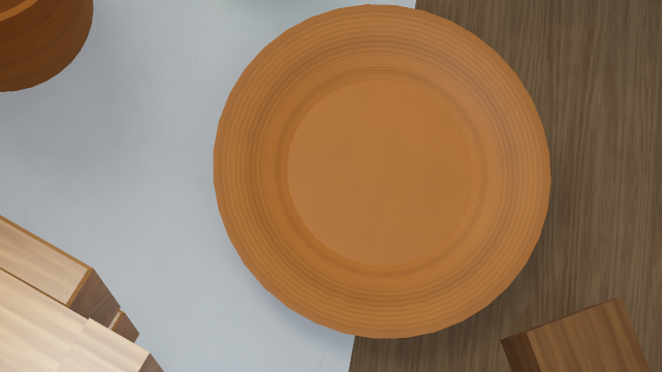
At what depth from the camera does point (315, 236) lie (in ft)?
1.771

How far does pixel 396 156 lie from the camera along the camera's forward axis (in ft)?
1.809

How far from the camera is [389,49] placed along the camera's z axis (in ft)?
1.820

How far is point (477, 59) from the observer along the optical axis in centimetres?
55.5

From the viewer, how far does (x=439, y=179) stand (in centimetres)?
55.2

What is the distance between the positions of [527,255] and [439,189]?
52mm

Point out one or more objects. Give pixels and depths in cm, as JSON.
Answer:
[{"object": "plate", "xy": [381, 171], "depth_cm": 54.9}, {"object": "cube", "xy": [580, 367], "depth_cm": 49.9}]

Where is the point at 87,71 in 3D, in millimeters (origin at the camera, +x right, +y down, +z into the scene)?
(-114, -54, 548)

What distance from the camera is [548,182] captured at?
1.788 ft

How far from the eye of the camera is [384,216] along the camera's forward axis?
545 millimetres

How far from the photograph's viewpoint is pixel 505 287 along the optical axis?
53.3 centimetres

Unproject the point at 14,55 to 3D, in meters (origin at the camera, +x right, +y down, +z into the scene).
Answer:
(-0.134, -0.055, 0.496)
